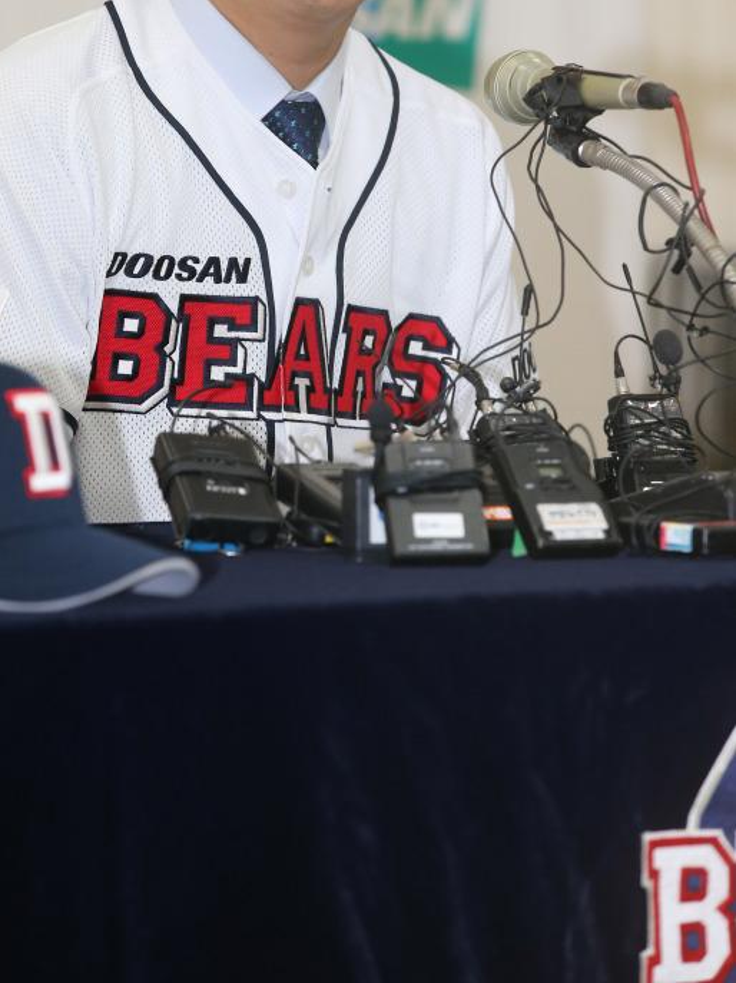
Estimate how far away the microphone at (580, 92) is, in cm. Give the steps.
Opposite edges: (483, 91), (674, 91)
Physical size across the view: about 11.4 cm
Apparent size = 674 - 483 = 191 px
Focal length: about 7740 px
Depth = focal length * physical size / apparent size = 7740 * 11.4 / 191 = 462.0 cm
